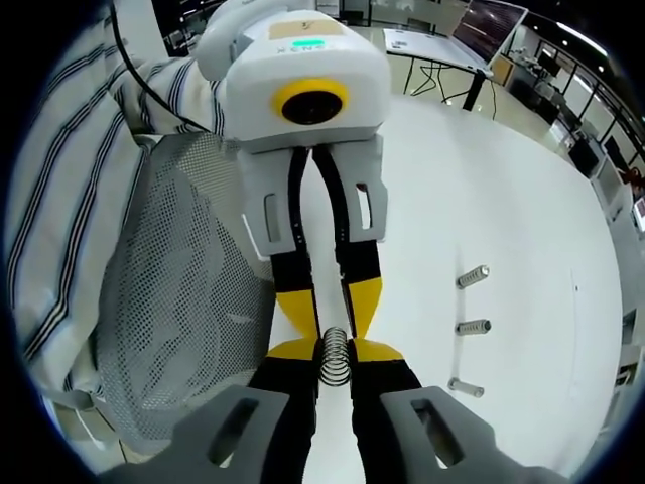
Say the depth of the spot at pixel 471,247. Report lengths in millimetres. 258 millimetres
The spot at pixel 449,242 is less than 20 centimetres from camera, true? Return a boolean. false
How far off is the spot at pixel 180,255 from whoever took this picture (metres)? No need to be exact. 0.18 metres
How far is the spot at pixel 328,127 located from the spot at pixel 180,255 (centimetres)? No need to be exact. 19 centimetres
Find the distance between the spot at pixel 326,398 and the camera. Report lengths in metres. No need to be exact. 0.19 metres
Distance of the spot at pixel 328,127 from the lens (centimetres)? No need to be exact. 8 centimetres
